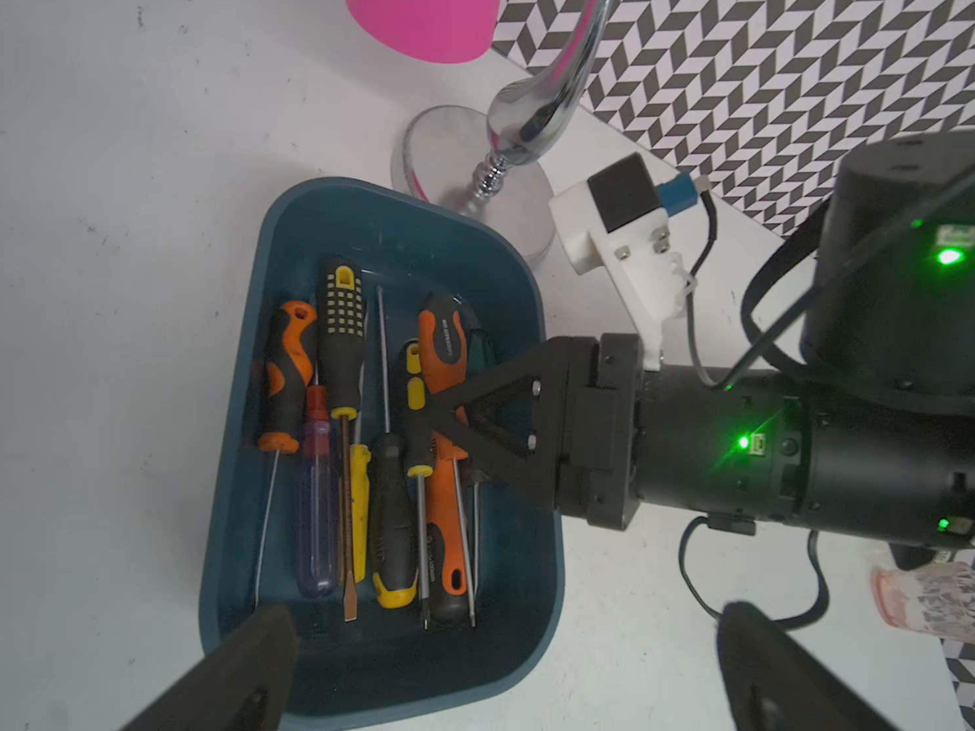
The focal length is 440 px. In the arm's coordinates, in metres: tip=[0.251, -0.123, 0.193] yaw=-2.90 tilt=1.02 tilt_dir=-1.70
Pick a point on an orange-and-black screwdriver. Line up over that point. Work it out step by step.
Orange-and-black screwdriver: at (441, 344)
Where the gripper would land: (319, 597)
Offset right in the image ≈ 0.048 m
Offset up in the image ≈ 0.132 m
Image right, in the arm's axes = (cos(yaw), sin(yaw)) = (cos(-2.90), sin(-2.90)) = (-0.971, -0.239)
Image up, in the arm's axes = (-sin(yaw), cos(yaw)) = (0.239, -0.971)
Move = offset right × image right + offset up × image up = 0.048 × (-0.971, -0.239) + 0.132 × (0.239, -0.971) = (-0.015, -0.140) m
New position = tip + move = (0.251, -0.123) + (-0.015, -0.140) = (0.236, -0.263) m
Distance to move = √((-0.015)² + (-0.140)²) = 0.141 m
Already lined up (within 0.02 m)? 0.141 ≥ 0.02, so no
